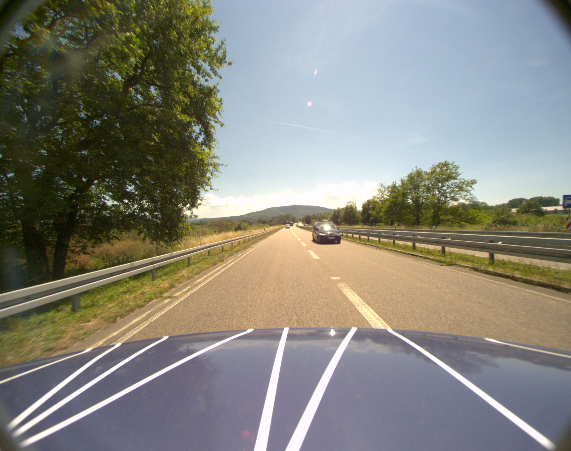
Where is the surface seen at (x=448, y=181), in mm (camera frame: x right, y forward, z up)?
(27384, 34008, 7876)

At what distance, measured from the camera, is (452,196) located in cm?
3383

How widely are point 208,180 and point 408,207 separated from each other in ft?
137

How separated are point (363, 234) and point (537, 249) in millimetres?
11489

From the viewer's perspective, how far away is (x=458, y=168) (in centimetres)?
3530

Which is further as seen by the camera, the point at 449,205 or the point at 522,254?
the point at 449,205

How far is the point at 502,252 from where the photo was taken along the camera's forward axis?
5.85 metres

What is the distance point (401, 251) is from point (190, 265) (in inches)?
409

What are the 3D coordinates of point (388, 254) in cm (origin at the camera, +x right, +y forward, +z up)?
(534, 1055, -141)

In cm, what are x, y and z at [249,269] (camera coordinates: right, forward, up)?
(-141, 771, -160)

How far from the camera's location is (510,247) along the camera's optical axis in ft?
19.3

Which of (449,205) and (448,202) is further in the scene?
(449,205)

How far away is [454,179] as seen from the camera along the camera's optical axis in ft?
115

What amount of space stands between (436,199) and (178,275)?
38.6 metres

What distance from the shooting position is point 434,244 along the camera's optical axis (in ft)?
28.3

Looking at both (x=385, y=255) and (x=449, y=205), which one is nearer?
(x=385, y=255)

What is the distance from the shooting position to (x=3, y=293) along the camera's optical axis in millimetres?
8557

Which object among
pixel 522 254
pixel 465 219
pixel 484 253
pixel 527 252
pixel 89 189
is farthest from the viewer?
pixel 465 219

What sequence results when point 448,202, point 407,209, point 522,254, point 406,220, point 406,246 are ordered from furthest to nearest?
point 406,220 → point 407,209 → point 448,202 → point 406,246 → point 522,254

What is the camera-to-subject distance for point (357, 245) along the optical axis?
15454 mm

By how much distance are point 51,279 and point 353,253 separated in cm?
1527

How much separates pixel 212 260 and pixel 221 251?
2.89 metres

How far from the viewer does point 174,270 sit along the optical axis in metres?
7.72
